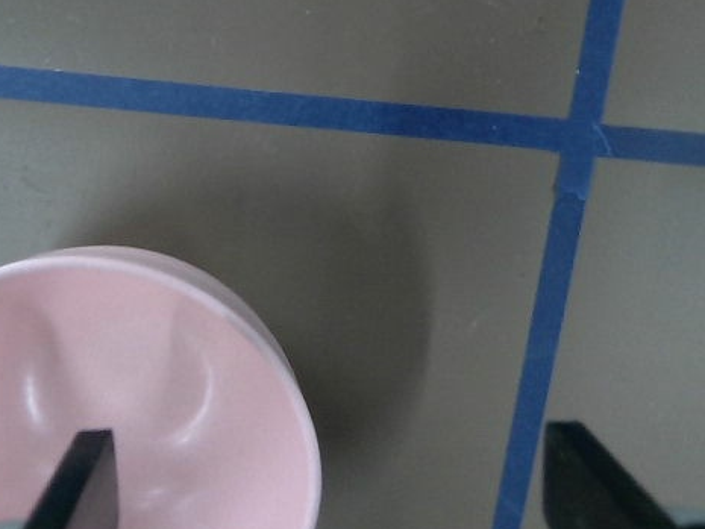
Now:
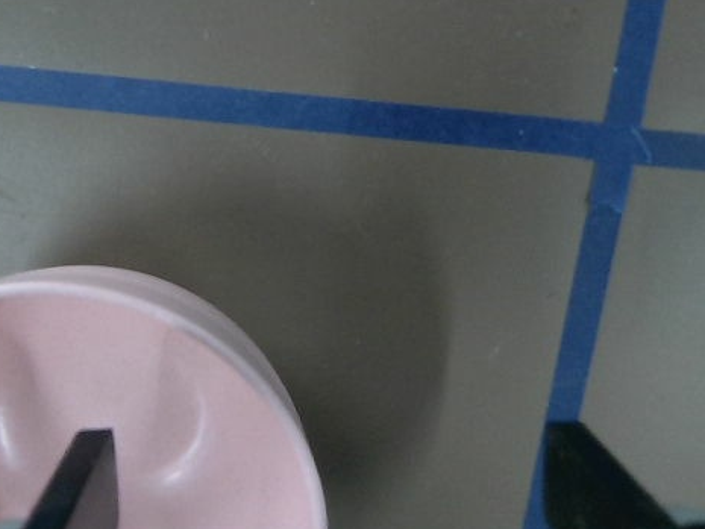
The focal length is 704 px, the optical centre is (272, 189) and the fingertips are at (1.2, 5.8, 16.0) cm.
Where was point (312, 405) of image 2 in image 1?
[309, 372]
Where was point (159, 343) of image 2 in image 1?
[172, 317]
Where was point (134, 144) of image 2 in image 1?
[148, 139]
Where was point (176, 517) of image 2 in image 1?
[185, 476]
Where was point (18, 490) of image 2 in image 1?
[44, 452]
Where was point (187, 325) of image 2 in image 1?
[198, 298]
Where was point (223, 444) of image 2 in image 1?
[229, 411]
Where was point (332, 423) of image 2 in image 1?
[327, 389]
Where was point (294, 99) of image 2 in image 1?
[292, 98]
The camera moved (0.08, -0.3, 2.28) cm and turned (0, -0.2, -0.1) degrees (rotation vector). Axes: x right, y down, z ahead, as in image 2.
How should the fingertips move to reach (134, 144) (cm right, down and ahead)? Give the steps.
Match in image 1: (148, 139)
Lens distortion: small
Without the rotation = (148, 139) rotated by (0, 0.2, 0.1) degrees = (151, 139)
Parallax in x = 151 − 134 = 17 px
Pixels from centre = 151 − 272 = -121 px
Depth = (focal length × move right − pixels from centre × move ahead) ÷ parallax = (704 × 0.08 − (-121) × 2.28) ÷ 17 = (56.32 − (-275.88)) ÷ 17 = 332.2 ÷ 17 = 19.5 cm
Right of the camera = (x − centre x) × depth ÷ focal length = (134 − 272) × 19.5 ÷ 704 = -3.8 cm
Down from the camera = (y − centre y) × depth ÷ focal length = (144 − 189) × 19.5 ÷ 704 = -1.2 cm
From the fingertips = (right, down, depth) − fingertips = (-3.8, -1.2, 19.5) − (1.2, 5.8, 16.0) = (-5.0, -7.0, 3.5) cm
Between the fingers? no
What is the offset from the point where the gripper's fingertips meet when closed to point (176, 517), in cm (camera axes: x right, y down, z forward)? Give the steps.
Match in image 1: (185, 476)
Lens distortion: small
Without the rotation = (185, 476) rotated by (0, 0.2, 0.1) degrees = (187, 476)
Parallax in y = 476 − 517 = -41 px
Pixels from centre = 476 − 189 = 287 px
Depth = (focal length × move down − pixels from centre × move ahead) ÷ parallax = (704 × (-0.3) − 287 × 2.28) ÷ (-41) = (-211.2 − 654.36) ÷ (-41) = -865.56 ÷ (-41) = 21.1 cm
Right of the camera = (x − centre x) × depth ÷ focal length = (176 − 272) × 21.1 ÷ 704 = -2.9 cm
Down from the camera = (y − centre y) × depth ÷ focal length = (517 − 189) × 21.1 ÷ 704 = 9.8 cm
From the fingertips = (right, down, depth) − fingertips = (-2.9, 9.8, 21.1) − (1.2, 5.8, 16.0) = (-4.1, 4.0, 5.1) cm
Between the fingers? no
